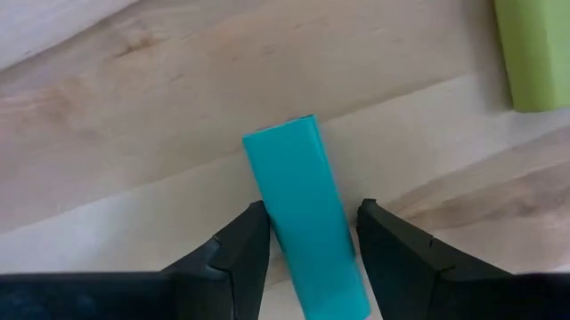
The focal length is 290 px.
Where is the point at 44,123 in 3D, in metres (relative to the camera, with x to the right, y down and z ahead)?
(-0.082, -0.013, 0.096)

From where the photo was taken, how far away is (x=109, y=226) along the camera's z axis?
0.103 meters

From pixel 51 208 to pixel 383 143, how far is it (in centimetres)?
11.9

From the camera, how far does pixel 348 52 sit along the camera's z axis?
0.305ft

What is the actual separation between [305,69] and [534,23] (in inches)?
2.68

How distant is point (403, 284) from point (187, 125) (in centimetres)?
7.9

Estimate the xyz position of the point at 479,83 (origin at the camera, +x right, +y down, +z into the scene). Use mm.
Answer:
(64, -27, 95)

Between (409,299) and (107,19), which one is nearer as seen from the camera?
(409,299)

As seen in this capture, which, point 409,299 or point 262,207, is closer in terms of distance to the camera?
point 409,299

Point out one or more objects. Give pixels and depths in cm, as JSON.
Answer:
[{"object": "cyan block", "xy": [307, 222], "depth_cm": 9.4}, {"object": "green block", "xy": [534, 49], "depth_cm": 8.6}]

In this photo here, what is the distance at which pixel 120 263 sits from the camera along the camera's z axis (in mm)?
106

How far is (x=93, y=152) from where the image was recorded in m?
0.098

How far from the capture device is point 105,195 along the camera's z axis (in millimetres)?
101

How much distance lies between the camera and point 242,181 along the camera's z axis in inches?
3.97

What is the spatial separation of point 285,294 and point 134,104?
0.087m

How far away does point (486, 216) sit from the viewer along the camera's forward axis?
0.105 meters

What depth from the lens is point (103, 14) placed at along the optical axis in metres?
0.089
